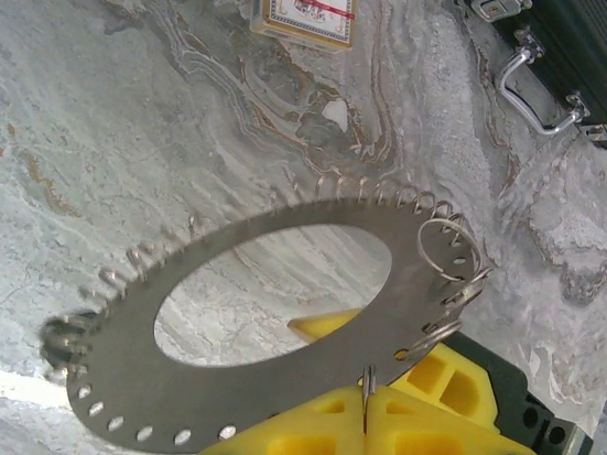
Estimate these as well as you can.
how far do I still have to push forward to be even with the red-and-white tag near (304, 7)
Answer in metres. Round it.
0.21 m
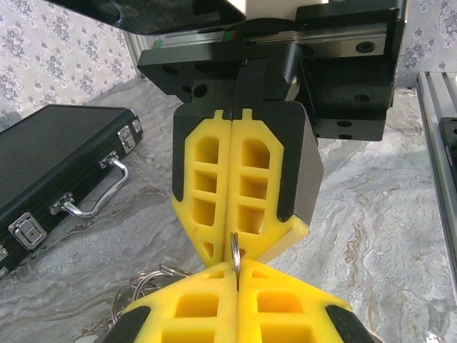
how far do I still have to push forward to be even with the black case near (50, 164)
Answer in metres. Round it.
0.26 m
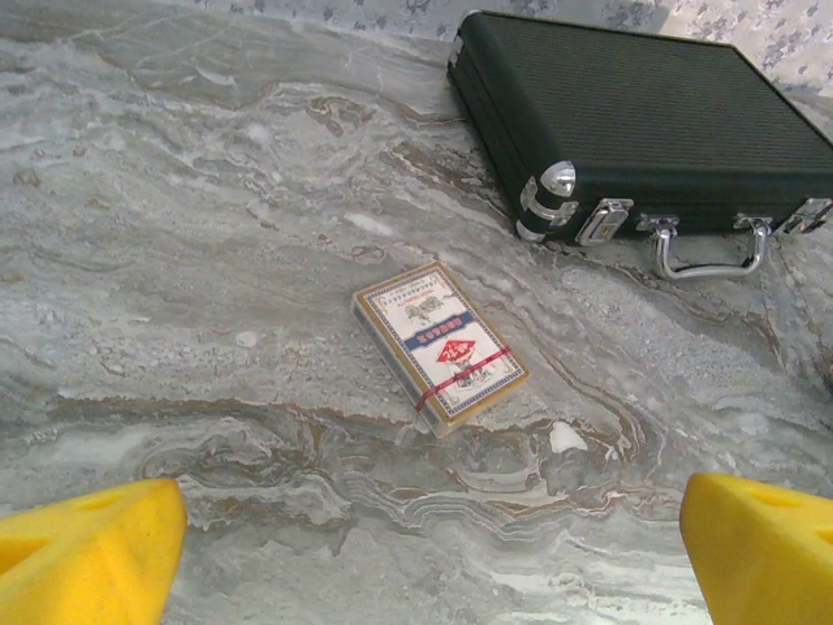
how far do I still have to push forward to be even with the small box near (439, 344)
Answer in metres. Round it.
0.17 m
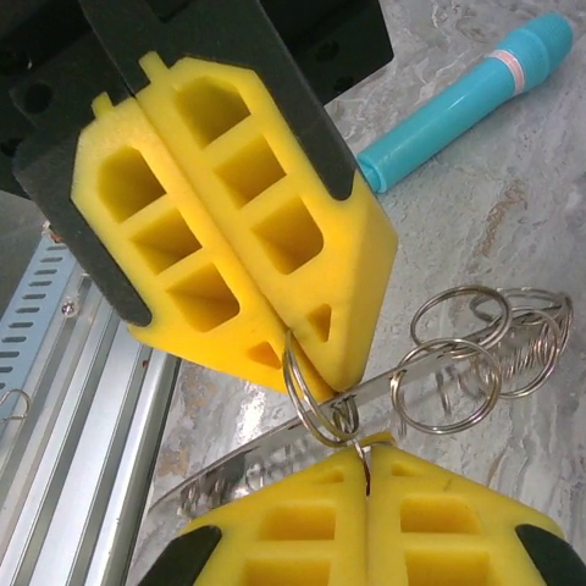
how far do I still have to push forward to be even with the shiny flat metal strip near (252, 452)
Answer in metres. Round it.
0.12 m
